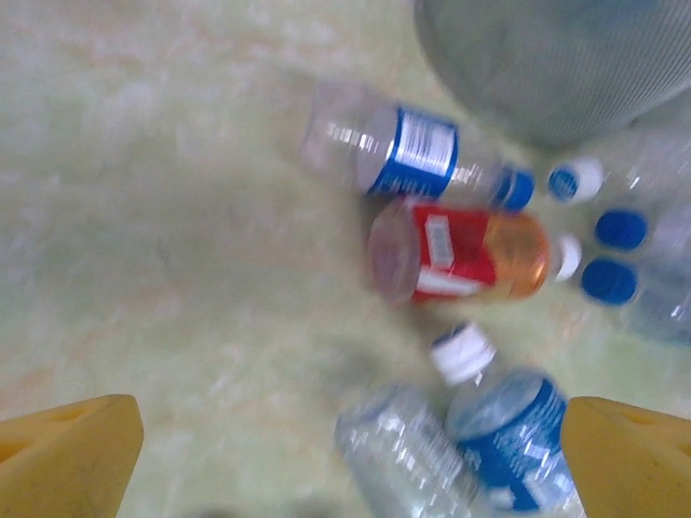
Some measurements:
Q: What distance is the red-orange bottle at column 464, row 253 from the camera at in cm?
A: ~22.3 cm
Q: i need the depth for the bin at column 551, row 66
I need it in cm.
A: ~27.7 cm
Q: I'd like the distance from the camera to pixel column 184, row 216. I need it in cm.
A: ~24.0 cm
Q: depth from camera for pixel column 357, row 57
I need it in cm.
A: ~32.1 cm
